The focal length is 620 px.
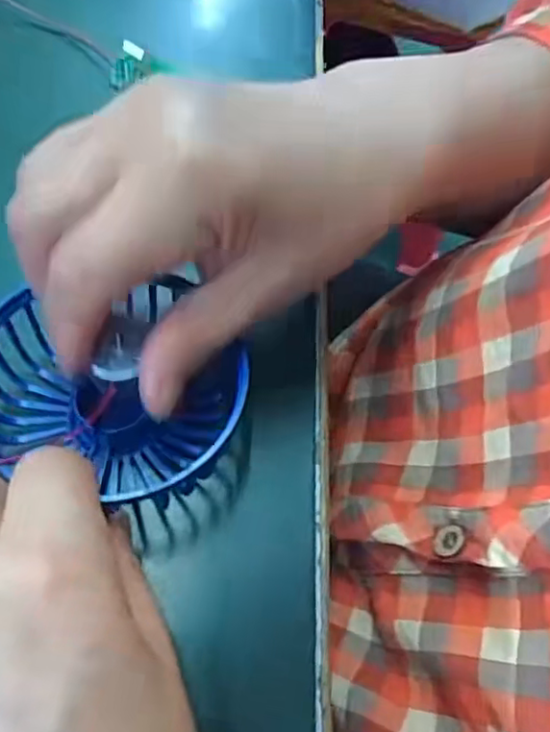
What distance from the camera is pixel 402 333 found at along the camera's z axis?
288mm

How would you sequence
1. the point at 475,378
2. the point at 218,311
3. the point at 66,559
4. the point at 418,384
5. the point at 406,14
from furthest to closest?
1. the point at 406,14
2. the point at 418,384
3. the point at 475,378
4. the point at 218,311
5. the point at 66,559

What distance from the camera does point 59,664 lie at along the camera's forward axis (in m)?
0.113

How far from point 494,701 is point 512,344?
12.1 centimetres

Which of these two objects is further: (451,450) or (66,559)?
(451,450)

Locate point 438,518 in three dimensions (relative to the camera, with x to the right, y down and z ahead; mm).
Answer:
(65, 61, 247)

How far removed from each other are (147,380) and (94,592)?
78mm

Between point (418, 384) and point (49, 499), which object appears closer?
point (49, 499)

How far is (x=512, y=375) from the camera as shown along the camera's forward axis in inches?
9.04

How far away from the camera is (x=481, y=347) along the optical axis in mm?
243

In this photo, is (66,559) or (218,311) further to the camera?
(218,311)

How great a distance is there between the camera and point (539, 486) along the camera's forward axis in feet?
0.700

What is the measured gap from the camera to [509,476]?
227 millimetres

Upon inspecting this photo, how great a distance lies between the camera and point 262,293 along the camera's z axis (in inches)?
7.47

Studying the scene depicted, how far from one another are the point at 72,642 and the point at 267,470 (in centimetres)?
12.9

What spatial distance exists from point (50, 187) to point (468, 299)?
0.159m

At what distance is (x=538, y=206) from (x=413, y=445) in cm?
11.2

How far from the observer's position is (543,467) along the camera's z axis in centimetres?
21.3

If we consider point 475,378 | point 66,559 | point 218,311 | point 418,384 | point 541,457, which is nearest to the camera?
point 66,559

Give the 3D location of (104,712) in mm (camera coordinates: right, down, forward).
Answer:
(-33, 67, 113)

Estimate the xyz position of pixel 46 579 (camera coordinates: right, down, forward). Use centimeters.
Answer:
(-4.7, 4.4, 12.2)

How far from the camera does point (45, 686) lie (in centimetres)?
11.0

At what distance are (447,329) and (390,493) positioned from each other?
0.073 m
